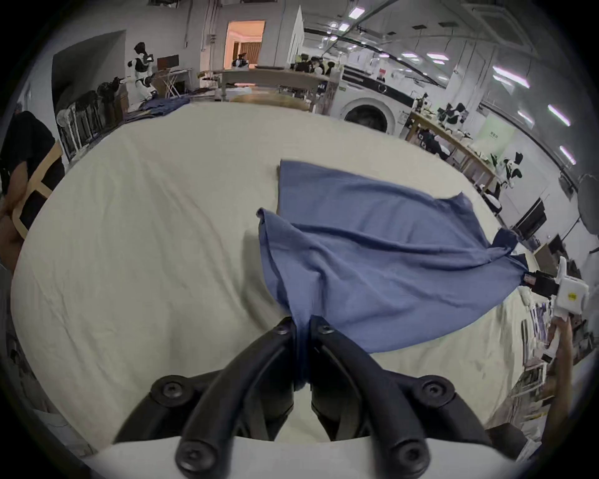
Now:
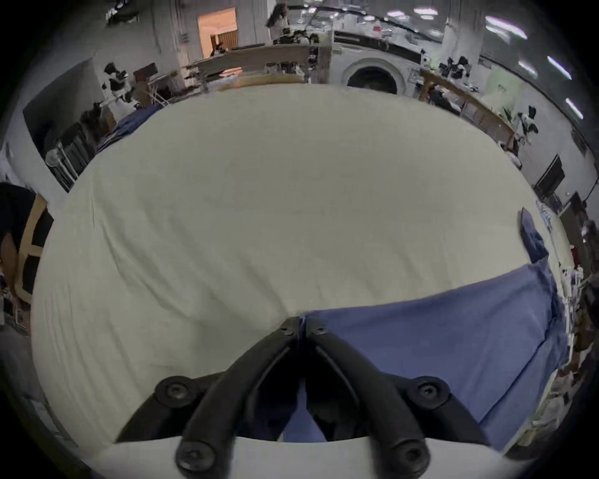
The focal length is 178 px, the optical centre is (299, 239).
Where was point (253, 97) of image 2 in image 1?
[267, 114]
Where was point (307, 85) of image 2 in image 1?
[310, 113]
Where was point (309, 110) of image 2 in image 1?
[307, 133]
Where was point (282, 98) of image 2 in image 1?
[289, 120]
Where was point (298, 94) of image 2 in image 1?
[302, 119]
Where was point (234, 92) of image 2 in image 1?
[249, 105]
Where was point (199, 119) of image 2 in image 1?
[226, 121]
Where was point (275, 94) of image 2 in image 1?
[284, 115]
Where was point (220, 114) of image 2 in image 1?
[243, 122]
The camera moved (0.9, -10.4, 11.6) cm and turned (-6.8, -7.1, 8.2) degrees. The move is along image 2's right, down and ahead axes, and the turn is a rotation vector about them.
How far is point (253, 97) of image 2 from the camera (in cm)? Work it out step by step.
Same point in image 1: (267, 114)
Lens distortion: too large to triangulate
Depth ≈ 39.2 cm
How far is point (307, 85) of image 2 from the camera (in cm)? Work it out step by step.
Same point in image 1: (310, 113)
Lens distortion: too large to triangulate
Depth ≈ 48.6 cm
